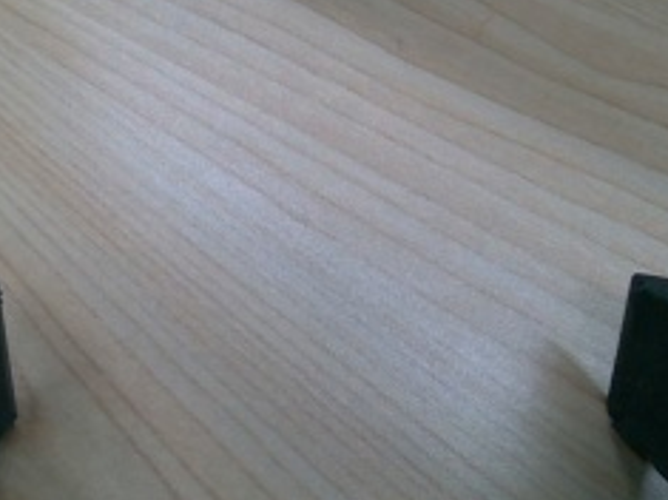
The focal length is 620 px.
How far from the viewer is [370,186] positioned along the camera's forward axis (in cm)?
11.8

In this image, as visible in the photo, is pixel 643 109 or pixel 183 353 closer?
pixel 183 353

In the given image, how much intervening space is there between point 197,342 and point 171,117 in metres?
0.047

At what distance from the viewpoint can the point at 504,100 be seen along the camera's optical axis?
13.1 cm

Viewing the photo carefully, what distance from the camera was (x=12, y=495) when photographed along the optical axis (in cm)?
8.6

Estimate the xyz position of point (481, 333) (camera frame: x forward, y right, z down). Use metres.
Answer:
(0.107, 0.024, 0.014)

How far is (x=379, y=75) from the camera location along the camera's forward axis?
0.427 feet

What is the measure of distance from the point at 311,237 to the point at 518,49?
0.065 m

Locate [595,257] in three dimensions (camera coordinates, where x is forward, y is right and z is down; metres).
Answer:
(0.116, 0.046, 0.001)

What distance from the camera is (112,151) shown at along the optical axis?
115mm

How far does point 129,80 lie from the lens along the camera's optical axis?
0.403 ft

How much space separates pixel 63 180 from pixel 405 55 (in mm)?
75

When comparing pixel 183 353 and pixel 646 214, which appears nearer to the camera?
pixel 183 353

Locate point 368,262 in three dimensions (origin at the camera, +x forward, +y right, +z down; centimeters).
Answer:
(11.1, 0.6, 0.2)

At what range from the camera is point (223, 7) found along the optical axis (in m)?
0.135

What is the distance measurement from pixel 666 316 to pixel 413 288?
4.0 cm

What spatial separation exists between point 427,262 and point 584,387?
3.2cm

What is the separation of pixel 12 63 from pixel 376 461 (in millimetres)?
106

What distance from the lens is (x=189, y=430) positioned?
94mm

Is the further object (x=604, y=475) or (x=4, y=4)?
(x=4, y=4)

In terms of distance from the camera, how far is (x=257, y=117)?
0.122 m
